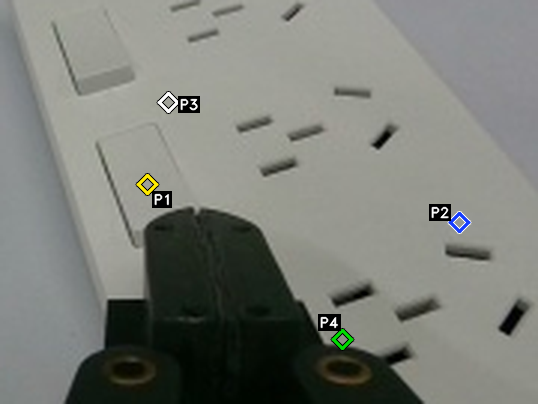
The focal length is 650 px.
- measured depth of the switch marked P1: 13.0 cm
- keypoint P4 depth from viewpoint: 11.4 cm
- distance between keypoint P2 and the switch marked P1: 5.9 cm
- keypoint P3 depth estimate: 14.4 cm
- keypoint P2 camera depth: 12.9 cm
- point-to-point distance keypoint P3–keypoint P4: 6.5 cm
